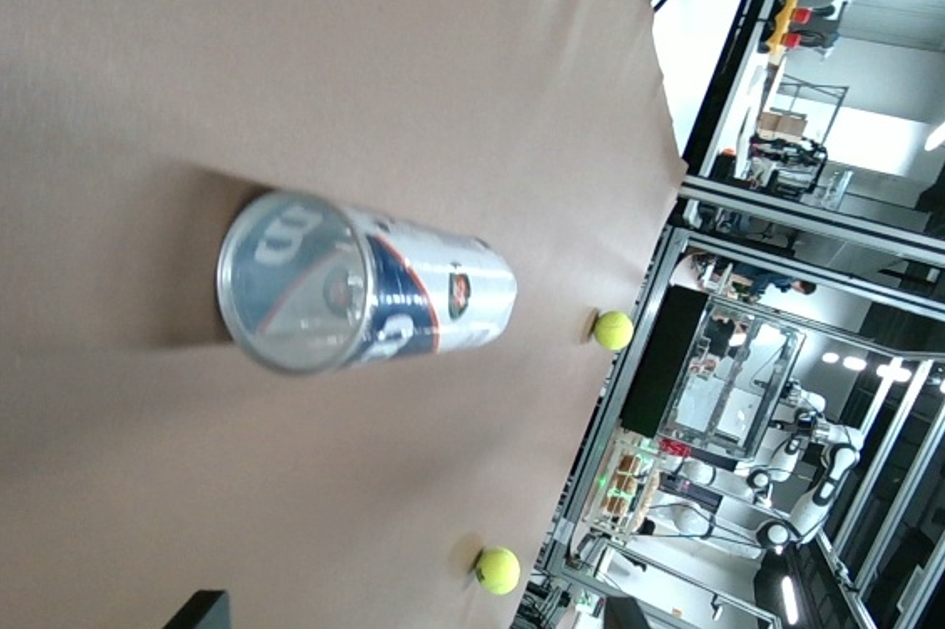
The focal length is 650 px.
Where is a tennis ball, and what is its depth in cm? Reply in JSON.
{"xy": [495, 566], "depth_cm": 96.2}
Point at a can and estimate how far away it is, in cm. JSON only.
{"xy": [328, 285], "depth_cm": 26.4}
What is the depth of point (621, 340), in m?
1.130
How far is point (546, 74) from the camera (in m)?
0.530
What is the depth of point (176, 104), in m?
0.229
